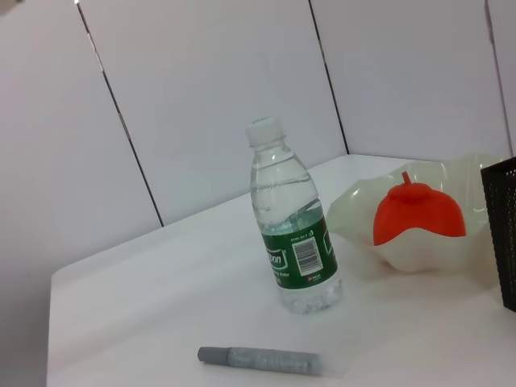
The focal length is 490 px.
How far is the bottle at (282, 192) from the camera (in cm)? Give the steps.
Real size ≈ 17.7 cm
Opposite edges: (260, 118), (318, 309)
Apparent size = √((318 - 260)² + (309 - 118)²) = 200 px
Depth = focal length · real size / apparent size = 490 · 17.7 / 200 = 43.4 cm
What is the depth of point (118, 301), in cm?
60.8
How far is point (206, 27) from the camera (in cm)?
87.7
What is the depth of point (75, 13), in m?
0.798
